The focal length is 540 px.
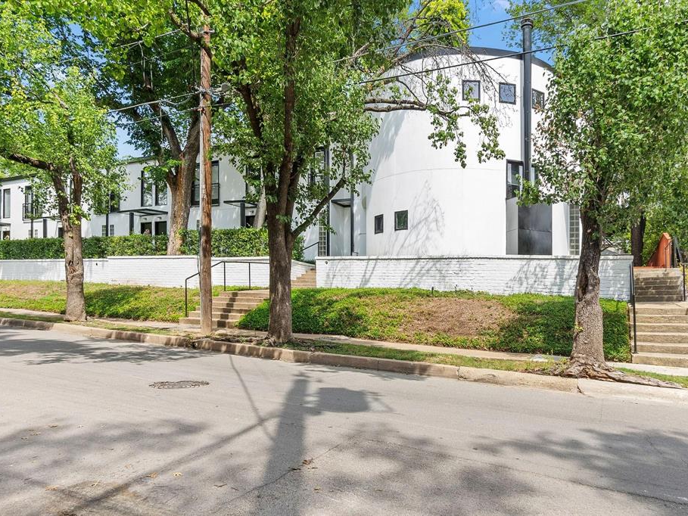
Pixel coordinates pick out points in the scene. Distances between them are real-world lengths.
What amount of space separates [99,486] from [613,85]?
8.76 meters

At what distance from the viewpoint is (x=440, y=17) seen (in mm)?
17282

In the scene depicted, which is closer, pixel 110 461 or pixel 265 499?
pixel 265 499

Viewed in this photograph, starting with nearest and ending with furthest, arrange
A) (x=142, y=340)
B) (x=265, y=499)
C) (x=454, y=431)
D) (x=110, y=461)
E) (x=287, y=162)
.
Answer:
(x=265, y=499)
(x=110, y=461)
(x=454, y=431)
(x=287, y=162)
(x=142, y=340)

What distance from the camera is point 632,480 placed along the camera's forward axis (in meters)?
4.45

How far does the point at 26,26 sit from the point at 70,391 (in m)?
10.8

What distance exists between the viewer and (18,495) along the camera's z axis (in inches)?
151

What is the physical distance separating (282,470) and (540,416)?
11.9 feet

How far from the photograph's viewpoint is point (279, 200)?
11925 millimetres

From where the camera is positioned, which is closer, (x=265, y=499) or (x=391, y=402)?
(x=265, y=499)

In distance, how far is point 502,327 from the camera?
1220 centimetres

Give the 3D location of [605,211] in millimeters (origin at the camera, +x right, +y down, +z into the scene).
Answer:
(4266, -761, 8870)

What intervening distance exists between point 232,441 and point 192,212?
89.5 feet

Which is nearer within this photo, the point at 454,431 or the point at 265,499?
the point at 265,499

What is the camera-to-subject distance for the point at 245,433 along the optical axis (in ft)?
17.6

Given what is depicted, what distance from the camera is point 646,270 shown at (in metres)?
15.0

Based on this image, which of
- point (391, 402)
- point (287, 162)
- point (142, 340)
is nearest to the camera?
point (391, 402)

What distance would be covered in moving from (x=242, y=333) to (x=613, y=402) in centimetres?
914

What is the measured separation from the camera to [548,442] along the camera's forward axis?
5391mm

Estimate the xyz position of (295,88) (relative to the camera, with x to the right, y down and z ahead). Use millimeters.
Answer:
(-947, -3301, 10495)

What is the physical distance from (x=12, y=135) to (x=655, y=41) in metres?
14.7

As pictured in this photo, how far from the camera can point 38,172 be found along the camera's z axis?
19.0m

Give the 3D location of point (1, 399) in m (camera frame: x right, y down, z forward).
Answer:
(-4.28, 1.77, 6.66)
